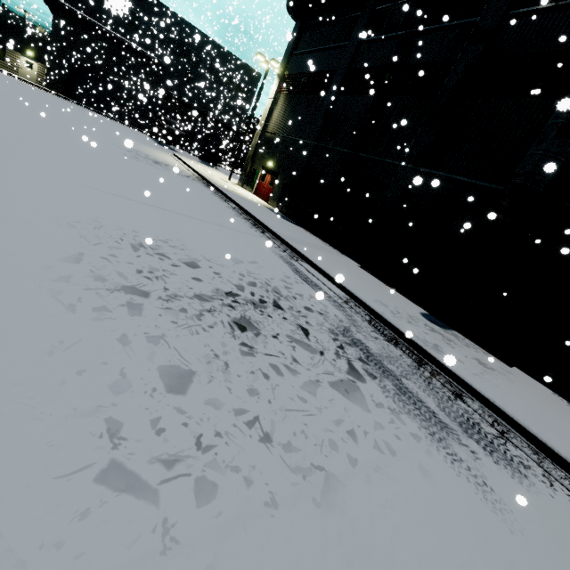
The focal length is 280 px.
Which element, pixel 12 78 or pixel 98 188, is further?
pixel 12 78

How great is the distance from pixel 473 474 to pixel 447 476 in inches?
21.8

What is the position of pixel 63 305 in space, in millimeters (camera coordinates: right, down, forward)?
(-2659, 241, 3424)

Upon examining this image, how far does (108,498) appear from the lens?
195 centimetres

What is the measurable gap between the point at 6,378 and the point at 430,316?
10.9 metres

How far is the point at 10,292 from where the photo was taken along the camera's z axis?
323cm

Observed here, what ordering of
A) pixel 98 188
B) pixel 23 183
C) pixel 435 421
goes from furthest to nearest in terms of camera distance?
pixel 98 188 > pixel 23 183 > pixel 435 421

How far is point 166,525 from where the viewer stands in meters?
1.95

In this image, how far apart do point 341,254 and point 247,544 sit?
1350 cm

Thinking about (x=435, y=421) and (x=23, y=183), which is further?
(x=23, y=183)

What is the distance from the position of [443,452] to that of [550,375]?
276 inches

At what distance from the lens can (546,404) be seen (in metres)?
6.86

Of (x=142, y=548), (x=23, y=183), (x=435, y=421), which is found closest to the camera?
(x=142, y=548)

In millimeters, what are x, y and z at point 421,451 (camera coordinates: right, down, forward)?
(1816, 2206, 3785)

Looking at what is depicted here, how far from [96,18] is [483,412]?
51425 mm

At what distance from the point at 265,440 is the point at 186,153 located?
1743 inches

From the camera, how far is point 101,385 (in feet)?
8.79

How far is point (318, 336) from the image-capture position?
557cm

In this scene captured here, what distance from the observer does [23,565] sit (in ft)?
5.01

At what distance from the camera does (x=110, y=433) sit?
2336mm

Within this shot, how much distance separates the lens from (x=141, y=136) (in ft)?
107

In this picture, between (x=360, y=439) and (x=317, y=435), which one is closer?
(x=317, y=435)

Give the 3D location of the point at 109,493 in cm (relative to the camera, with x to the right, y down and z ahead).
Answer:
(-122, 144, 197)
